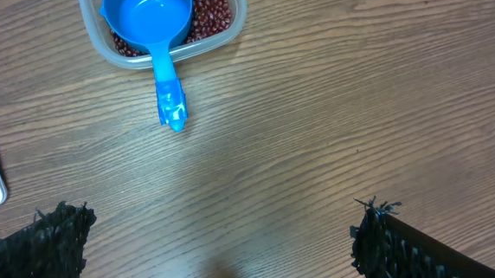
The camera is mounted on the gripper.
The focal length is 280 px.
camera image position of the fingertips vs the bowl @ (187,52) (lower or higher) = lower
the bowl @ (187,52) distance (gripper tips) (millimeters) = 222
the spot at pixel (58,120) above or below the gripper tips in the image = above
